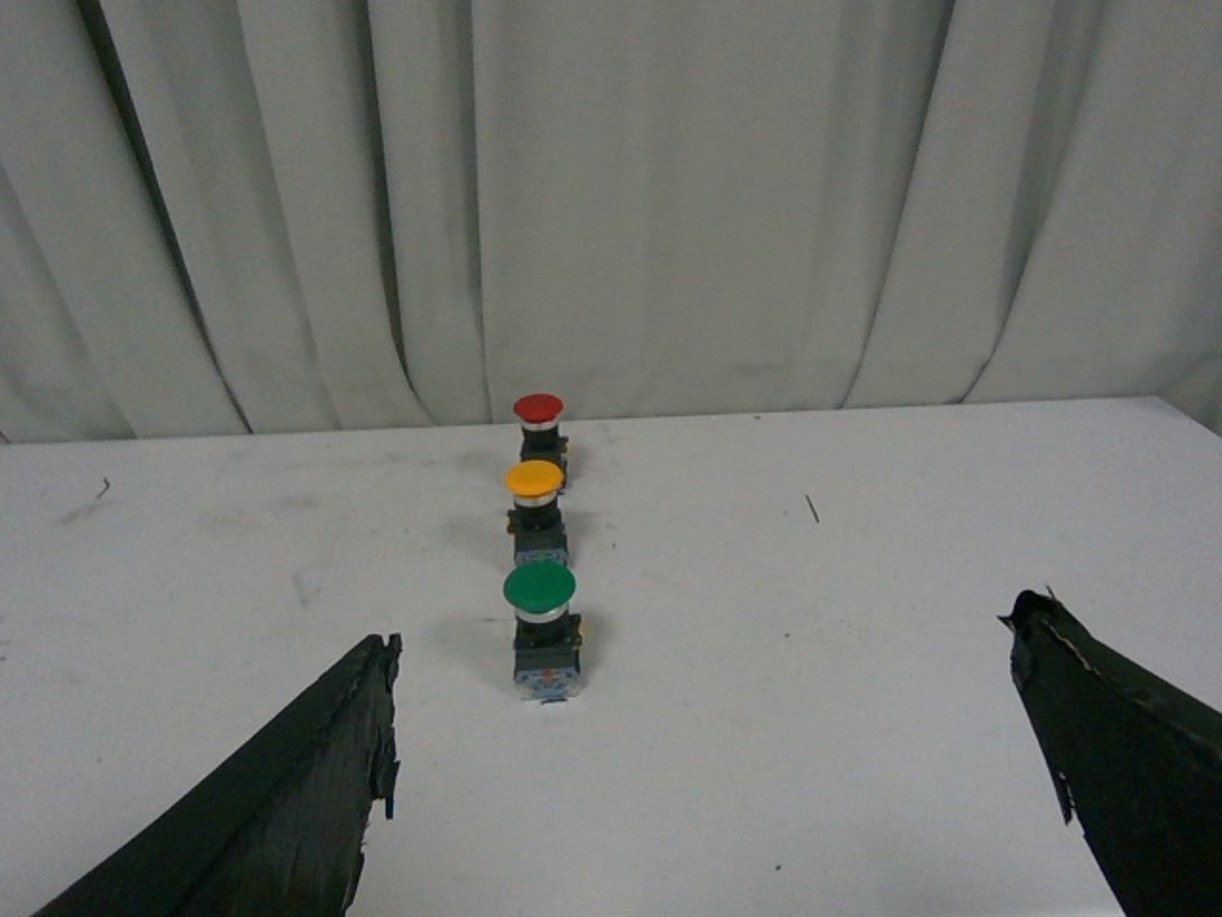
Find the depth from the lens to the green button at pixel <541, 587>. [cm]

~40.1 centimetres

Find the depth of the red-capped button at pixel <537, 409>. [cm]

~58.4 centimetres

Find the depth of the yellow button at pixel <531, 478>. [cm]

~49.2 centimetres

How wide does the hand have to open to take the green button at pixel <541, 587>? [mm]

~37 millimetres

